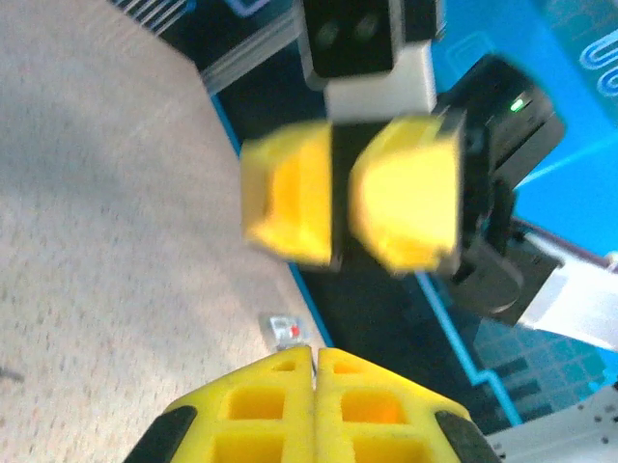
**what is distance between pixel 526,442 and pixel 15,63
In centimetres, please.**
approx. 60.2 cm

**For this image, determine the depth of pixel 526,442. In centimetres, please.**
approx. 36.0 cm

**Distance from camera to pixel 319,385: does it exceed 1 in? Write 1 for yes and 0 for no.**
1

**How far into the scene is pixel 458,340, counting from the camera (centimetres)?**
approx. 67.6 cm

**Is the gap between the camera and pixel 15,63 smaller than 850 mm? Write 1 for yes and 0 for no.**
1

